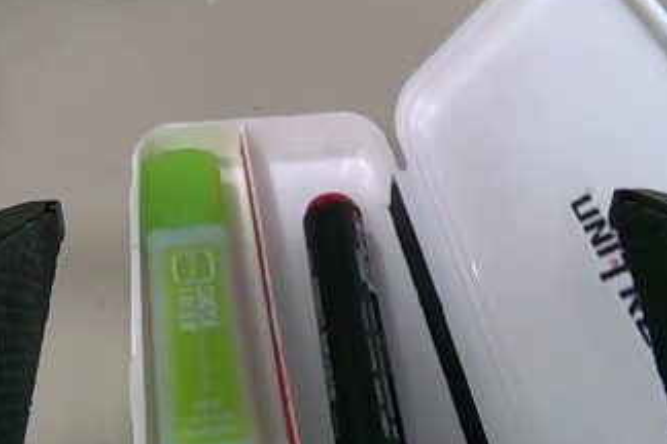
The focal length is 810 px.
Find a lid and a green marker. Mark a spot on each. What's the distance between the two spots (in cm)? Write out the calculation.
Lid: pixel (178, 179), depth ≈ 25.9 cm
Green marker: pixel (211, 442), depth ≈ 20.1 cm
Gap in the image plane ≈ 6.5 cm
Depth gap = 25.9 − 20.1 = 5.8 cm
Distance = √(gap in the image plane² + depth gap²) = √(6.5² + 5.8²) = 8.7 cm
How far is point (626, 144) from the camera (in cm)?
20.0
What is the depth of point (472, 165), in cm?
24.4
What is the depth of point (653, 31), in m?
0.204
